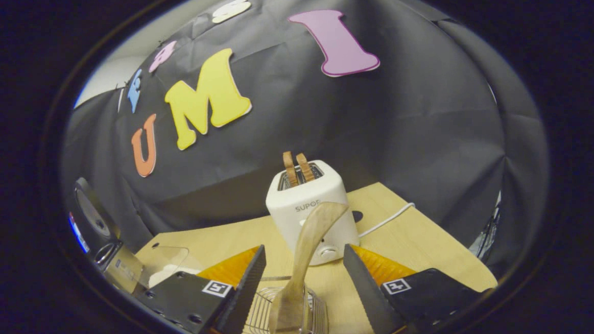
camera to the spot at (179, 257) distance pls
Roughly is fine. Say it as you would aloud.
three hundred seventy-four millimetres
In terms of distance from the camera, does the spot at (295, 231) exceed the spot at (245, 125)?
no
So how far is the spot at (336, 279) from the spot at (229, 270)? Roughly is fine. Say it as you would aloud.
two hundred sixteen millimetres
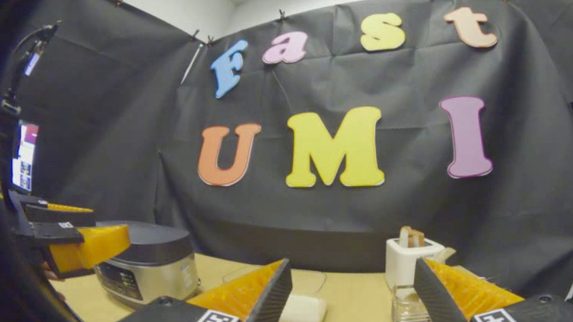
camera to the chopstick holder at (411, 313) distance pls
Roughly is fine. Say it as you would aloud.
three hundred twenty-five millimetres
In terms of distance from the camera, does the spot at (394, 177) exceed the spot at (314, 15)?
no
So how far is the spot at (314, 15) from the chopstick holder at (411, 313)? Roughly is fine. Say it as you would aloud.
one thousand four hundred fifteen millimetres
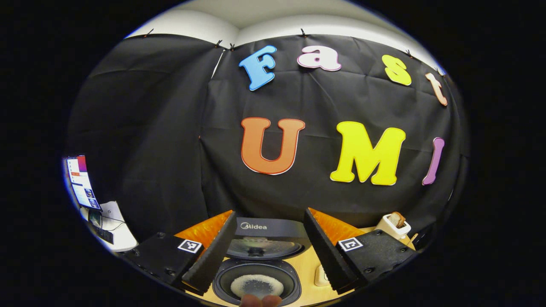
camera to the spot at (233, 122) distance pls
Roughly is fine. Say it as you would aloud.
seven hundred two millimetres
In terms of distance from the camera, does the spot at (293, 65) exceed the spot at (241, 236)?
yes
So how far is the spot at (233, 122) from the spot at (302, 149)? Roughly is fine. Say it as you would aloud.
four hundred seven millimetres
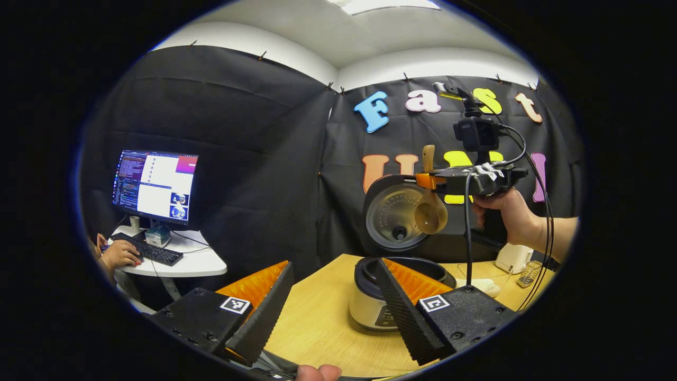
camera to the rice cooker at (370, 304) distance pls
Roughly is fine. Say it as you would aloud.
two hundred twenty-one millimetres
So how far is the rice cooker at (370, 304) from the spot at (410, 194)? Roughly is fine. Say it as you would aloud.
two hundred eighty-eight millimetres
